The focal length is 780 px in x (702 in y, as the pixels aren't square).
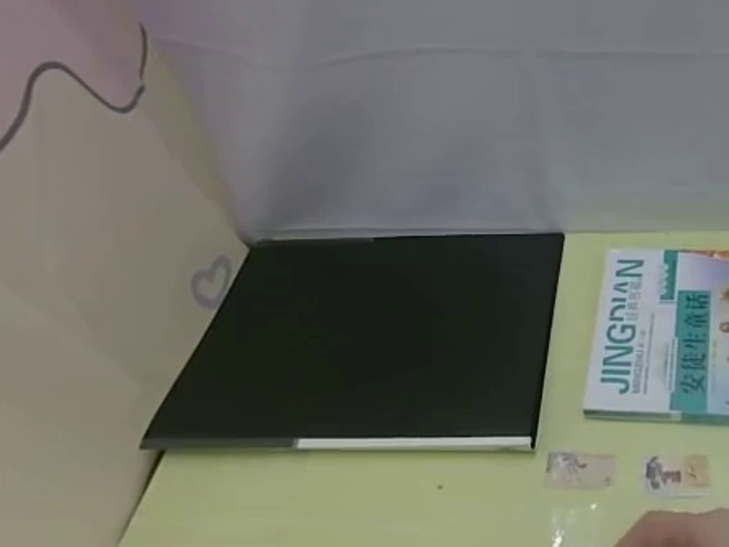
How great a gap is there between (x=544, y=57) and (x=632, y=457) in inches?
12.81

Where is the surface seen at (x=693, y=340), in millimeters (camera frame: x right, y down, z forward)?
(246, 60, 565)

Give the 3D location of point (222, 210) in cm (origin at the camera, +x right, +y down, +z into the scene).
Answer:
(-12.3, -6.6, 78.7)

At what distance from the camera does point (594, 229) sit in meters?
0.67

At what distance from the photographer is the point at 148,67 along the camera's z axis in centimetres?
72.0

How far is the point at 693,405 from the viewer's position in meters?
0.54

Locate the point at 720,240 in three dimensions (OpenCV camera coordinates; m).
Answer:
(0.295, -0.029, 0.613)

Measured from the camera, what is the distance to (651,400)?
0.55 m

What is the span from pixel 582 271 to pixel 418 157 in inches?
6.89

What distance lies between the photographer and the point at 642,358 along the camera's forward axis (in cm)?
57.4

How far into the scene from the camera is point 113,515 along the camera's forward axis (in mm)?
658

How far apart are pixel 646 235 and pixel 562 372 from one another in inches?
6.26

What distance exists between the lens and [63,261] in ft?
2.04

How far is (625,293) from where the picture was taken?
0.61 m

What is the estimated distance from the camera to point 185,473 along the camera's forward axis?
0.68m
